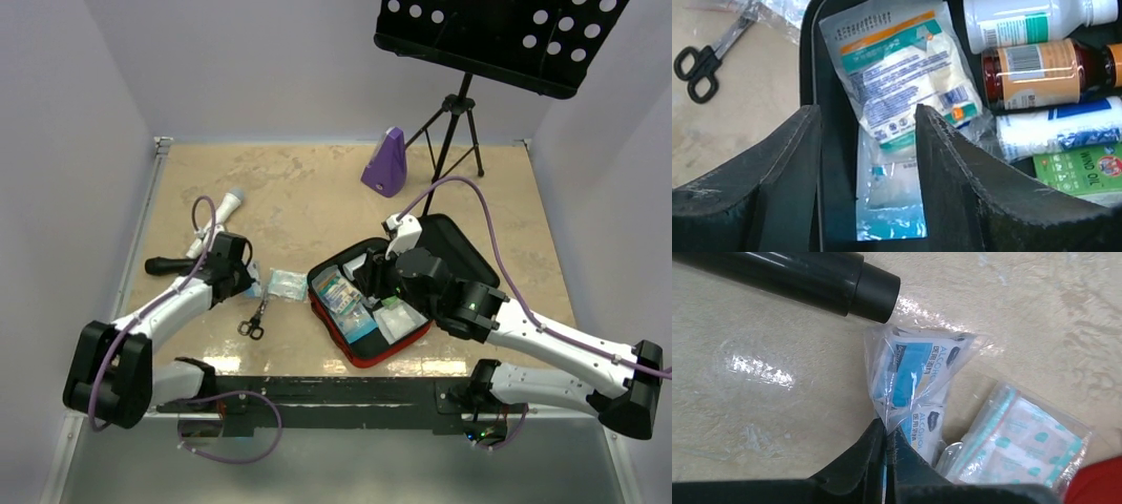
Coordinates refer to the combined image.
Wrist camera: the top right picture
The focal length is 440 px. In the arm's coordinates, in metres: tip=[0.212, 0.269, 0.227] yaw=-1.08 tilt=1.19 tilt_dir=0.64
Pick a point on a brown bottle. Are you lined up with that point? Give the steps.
Brown bottle: pixel (1056, 72)
Going straight down, the gripper lands at: (959, 158)
Offset right in the picture ≈ 0.073 m
Offset up in the picture ≈ 0.049 m
Picture right, in the arm's axes = (cos(yaw), sin(yaw)) = (cos(-1.08), sin(-1.08)) = (0.471, -0.882)
Picture up, in the arm's axes = (-sin(yaw), cos(yaw)) = (0.882, 0.471)
Move = offset right × picture right + offset up × picture up = 0.073 × (0.471, -0.882) + 0.049 × (0.882, 0.471) = (0.078, -0.041) m
New position = tip + move = (0.212, 0.269) + (0.078, -0.041) = (0.290, 0.228) m
Distance to move = √(0.078² + (-0.041)²) = 0.088 m
Lined up (within 0.02 m)? 0.088 ≥ 0.02, so no
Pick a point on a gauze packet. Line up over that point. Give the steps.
Gauze packet: pixel (901, 63)
Going straight down, the gripper lands at: (959, 158)
Offset right in the picture ≈ -0.034 m
Offset up in the picture ≈ 0.069 m
Picture right, in the arm's axes = (cos(yaw), sin(yaw)) = (cos(-1.08), sin(-1.08)) = (0.471, -0.882)
Picture up, in the arm's axes = (-sin(yaw), cos(yaw)) = (0.882, 0.471)
Move = offset right × picture right + offset up × picture up = -0.034 × (0.471, -0.882) + 0.069 × (0.882, 0.471) = (0.045, 0.062) m
New position = tip + move = (0.212, 0.269) + (0.045, 0.062) = (0.257, 0.331) m
Distance to move = √(0.045² + 0.062²) = 0.077 m
Lined up to begin with (within 0.02 m)? 0.077 ≥ 0.02, so no
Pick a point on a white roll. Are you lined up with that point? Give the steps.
White roll: pixel (1063, 126)
Going straight down, the gripper lands at: (959, 158)
Offset right in the picture ≈ 0.074 m
Offset up in the picture ≈ 0.016 m
Picture right, in the arm's axes = (cos(yaw), sin(yaw)) = (cos(-1.08), sin(-1.08)) = (0.471, -0.882)
Picture up, in the arm's axes = (-sin(yaw), cos(yaw)) = (0.882, 0.471)
Move = offset right × picture right + offset up × picture up = 0.074 × (0.471, -0.882) + 0.016 × (0.882, 0.471) = (0.049, -0.058) m
New position = tip + move = (0.212, 0.269) + (0.049, -0.058) = (0.261, 0.211) m
Distance to move = √(0.049² + (-0.058)²) = 0.076 m
Lined up (within 0.02 m)? 0.076 ≥ 0.02, so no
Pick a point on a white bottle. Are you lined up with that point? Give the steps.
White bottle: pixel (1039, 12)
Going straight down, the gripper lands at: (959, 158)
Offset right in the picture ≈ 0.068 m
Offset up in the picture ≈ 0.091 m
Picture right, in the arm's axes = (cos(yaw), sin(yaw)) = (cos(-1.08), sin(-1.08)) = (0.471, -0.882)
Picture up, in the arm's axes = (-sin(yaw), cos(yaw)) = (0.882, 0.471)
Move = offset right × picture right + offset up × picture up = 0.068 × (0.471, -0.882) + 0.091 × (0.882, 0.471) = (0.112, -0.017) m
New position = tip + move = (0.212, 0.269) + (0.112, -0.017) = (0.324, 0.252) m
Distance to move = √(0.112² + (-0.017)²) = 0.113 m
Lined up (within 0.02 m)? 0.113 ≥ 0.02, so no
